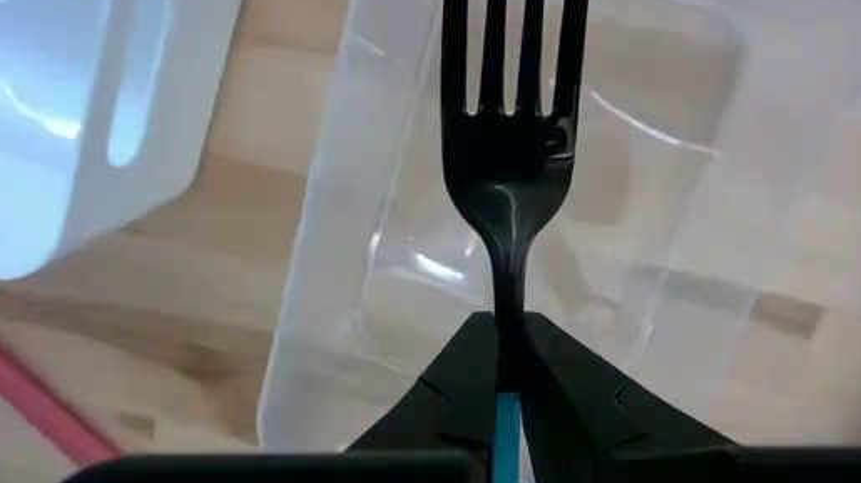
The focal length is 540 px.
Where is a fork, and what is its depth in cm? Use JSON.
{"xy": [507, 149], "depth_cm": 9.9}
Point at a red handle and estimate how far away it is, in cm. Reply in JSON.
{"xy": [17, 385], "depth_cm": 25.1}
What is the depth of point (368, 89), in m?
0.216
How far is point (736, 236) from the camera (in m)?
0.219
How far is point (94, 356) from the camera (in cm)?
25.2
